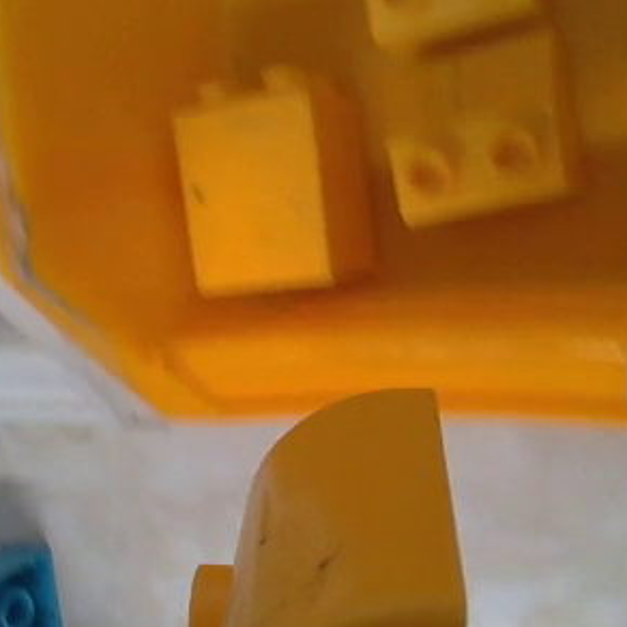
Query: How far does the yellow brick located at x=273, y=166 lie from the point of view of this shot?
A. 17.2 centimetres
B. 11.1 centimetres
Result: A
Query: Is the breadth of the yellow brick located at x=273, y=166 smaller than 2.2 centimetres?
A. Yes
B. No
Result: B
